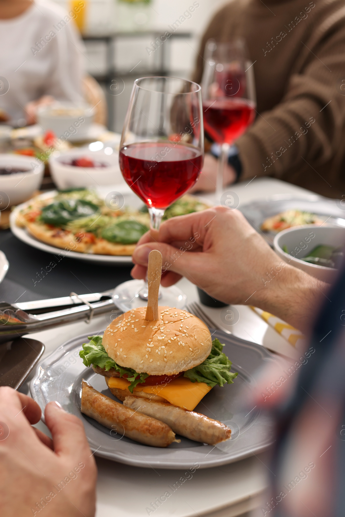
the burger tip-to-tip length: 15.3 centimetres.
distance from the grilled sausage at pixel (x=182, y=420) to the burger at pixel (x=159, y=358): 6.4 centimetres.
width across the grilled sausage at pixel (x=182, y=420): 2.3 centimetres.
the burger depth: 63.9 centimetres.
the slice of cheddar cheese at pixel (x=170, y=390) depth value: 63.9 centimetres.
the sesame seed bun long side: 10.6 centimetres.
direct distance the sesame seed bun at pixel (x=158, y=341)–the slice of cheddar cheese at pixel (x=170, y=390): 4.8 centimetres.
